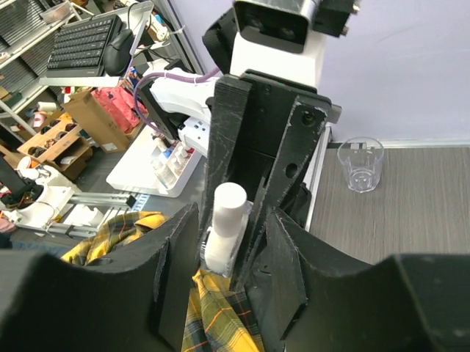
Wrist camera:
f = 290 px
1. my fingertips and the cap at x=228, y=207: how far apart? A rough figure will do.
Approximately 0.01 meters.
